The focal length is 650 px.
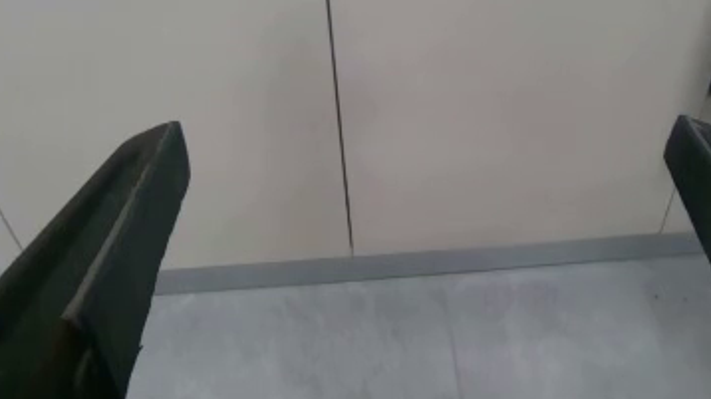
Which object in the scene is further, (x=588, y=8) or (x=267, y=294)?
(x=267, y=294)

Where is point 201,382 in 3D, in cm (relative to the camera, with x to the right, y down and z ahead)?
(-20.2, 24.0, 86.7)

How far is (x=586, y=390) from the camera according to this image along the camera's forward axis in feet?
2.707

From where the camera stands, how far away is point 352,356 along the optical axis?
88.5cm

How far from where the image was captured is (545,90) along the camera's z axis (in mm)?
692

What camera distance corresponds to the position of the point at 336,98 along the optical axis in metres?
0.684

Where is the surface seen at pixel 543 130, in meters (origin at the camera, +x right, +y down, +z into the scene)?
(0.215, -0.080, 0.730)

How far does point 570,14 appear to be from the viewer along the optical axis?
628 mm

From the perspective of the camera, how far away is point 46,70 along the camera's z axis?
0.632 meters

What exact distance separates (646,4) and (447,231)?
0.363m

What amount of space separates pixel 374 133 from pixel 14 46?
0.366 meters

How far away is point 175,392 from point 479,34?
1.943ft

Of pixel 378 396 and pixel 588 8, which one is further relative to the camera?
pixel 378 396

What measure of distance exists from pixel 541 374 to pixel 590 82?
1.281ft

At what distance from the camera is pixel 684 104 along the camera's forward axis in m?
0.713

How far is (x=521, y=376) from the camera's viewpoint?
84.7cm

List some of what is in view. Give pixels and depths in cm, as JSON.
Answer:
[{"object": "floor", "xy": [406, 382], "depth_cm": 85.3}, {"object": "cabinet doors", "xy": [545, 24], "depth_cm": 63.6}]

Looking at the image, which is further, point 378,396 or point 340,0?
point 378,396
